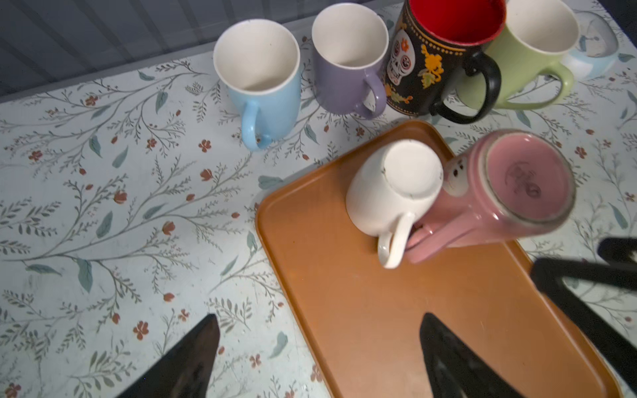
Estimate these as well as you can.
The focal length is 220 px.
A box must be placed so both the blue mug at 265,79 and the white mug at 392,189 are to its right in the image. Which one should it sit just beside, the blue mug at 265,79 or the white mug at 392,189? The blue mug
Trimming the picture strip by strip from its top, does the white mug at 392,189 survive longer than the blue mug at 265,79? Yes
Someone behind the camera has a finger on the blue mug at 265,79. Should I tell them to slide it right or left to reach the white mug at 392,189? Right
